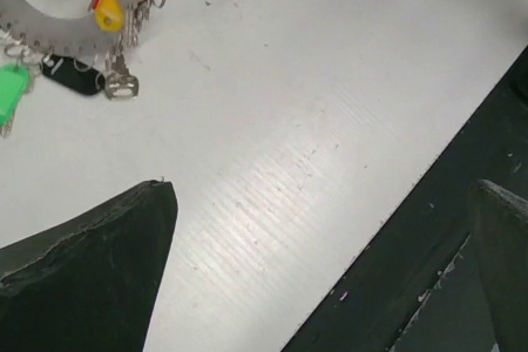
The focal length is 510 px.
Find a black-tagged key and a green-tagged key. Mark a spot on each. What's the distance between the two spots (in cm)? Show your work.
Black-tagged key: pixel (62, 69), depth ~ 36.2 cm
Green-tagged key: pixel (11, 81), depth ~ 34.6 cm
Difference across the image ~ 2.9 cm
Depth difference = 36.2 - 34.6 = 1.6 cm
Total distance = sqrt(difference across the image**2 + depth difference**2) = sqrt(2.9**2 + 1.6**2) = 3.3 cm
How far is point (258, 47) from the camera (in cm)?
42.0
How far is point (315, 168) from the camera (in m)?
0.40
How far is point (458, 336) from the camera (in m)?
0.39
